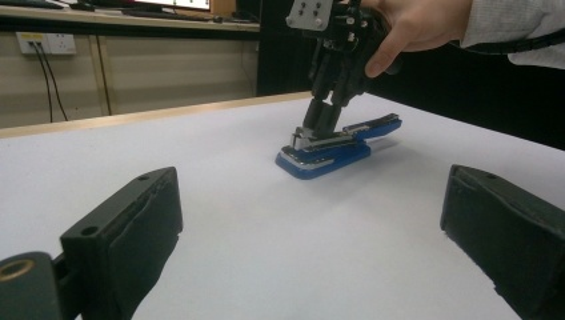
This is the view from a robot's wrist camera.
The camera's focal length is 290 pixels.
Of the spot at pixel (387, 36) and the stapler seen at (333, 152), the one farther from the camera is the stapler seen at (333, 152).
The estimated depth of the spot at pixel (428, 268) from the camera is 0.223 meters.
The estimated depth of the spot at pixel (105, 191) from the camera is 0.268 meters.
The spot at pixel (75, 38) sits 1.148 meters from the camera.
